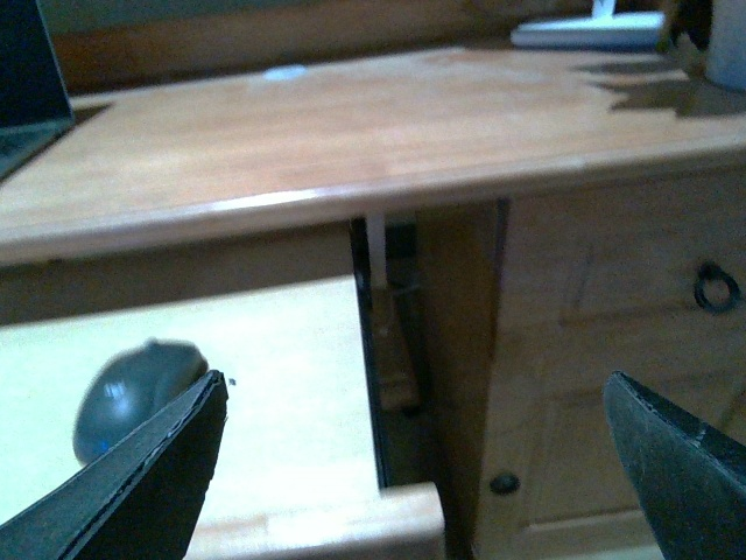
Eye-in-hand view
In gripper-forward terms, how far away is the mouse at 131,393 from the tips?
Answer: The mouse at 131,393: 11.5 cm.
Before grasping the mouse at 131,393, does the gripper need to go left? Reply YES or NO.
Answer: YES.
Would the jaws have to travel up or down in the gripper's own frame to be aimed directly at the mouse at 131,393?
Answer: Shift down.
